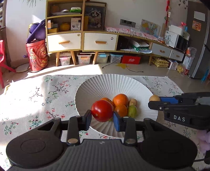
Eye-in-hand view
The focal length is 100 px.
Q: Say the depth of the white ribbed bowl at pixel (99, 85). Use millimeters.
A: About 284 millimeters
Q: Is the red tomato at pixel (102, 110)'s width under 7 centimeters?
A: Yes
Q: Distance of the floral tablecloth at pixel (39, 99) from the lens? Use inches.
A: About 9.5 inches
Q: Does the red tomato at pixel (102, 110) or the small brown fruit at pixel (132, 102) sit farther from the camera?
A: The small brown fruit
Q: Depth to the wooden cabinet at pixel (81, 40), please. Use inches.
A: About 35.9 inches
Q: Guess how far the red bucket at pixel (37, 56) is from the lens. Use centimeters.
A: About 86.3 centimeters
